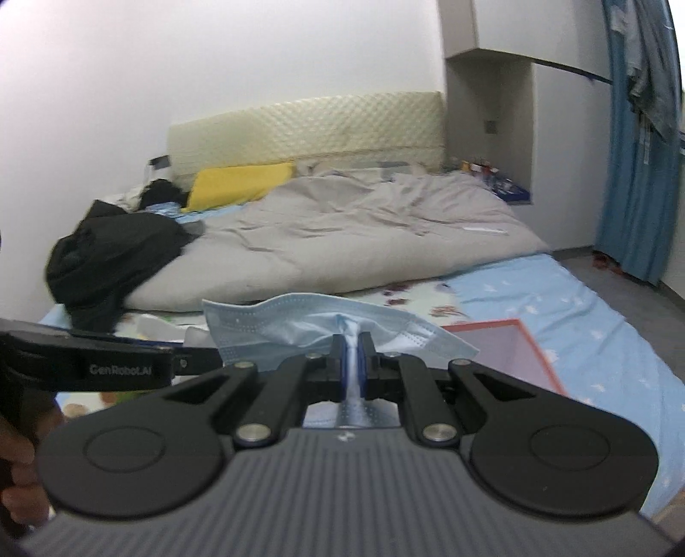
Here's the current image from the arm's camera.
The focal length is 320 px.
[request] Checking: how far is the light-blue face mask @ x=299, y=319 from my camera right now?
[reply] I'd say 152mm.
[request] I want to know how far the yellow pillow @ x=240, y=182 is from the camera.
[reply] 1754mm from the camera.
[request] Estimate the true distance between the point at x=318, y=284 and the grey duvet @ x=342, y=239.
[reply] roughly 151mm
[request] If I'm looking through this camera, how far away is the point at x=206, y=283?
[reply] I'd estimate 739mm.
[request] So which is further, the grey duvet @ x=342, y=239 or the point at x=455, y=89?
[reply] The point at x=455, y=89 sits farther back.
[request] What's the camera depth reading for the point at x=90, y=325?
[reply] 648mm, roughly.
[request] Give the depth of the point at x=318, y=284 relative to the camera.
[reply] The point at x=318, y=284 sits about 744mm away.
